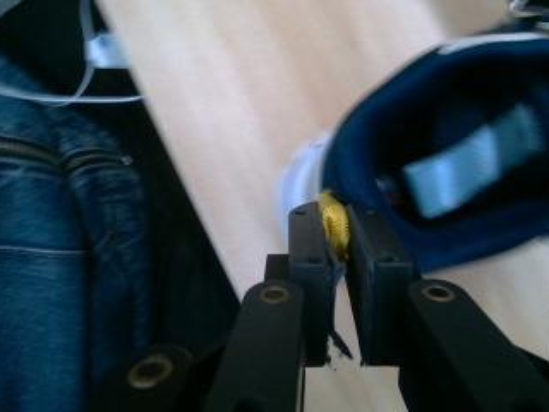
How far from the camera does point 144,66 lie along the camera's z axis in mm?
223

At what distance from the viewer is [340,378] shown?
0.201 meters

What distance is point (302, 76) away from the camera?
207 millimetres

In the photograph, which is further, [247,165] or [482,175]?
[247,165]

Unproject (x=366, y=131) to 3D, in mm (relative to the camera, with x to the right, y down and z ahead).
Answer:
(27, -22, 109)

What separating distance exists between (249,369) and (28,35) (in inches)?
11.93

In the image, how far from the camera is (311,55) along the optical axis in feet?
0.678

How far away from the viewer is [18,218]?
0.216 metres

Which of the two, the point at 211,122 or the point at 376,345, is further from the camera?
the point at 211,122

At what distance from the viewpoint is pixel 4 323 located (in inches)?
8.09

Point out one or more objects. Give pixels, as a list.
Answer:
- sneaker (488,146)

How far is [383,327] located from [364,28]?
0.179 m

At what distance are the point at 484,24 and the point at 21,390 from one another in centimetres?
31.5

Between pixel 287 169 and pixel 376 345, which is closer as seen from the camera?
pixel 376 345

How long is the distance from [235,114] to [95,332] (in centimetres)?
15.8

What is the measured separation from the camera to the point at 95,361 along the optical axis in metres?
0.233

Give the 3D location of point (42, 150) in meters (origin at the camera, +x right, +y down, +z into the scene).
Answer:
(-0.141, -0.034, 0.237)

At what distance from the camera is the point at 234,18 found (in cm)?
21.4
